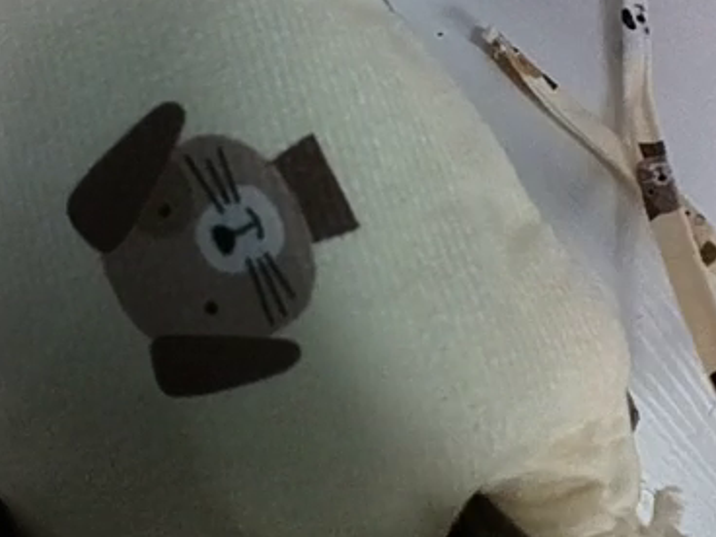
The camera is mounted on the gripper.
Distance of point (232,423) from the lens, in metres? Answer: 0.070 metres
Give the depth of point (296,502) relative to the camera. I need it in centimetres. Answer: 7.3 centimetres
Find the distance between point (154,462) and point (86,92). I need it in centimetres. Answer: 4.3 centimetres
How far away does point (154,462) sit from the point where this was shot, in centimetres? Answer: 7.2 centimetres
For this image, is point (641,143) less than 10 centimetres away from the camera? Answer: no
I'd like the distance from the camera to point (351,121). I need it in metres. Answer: 0.070 metres
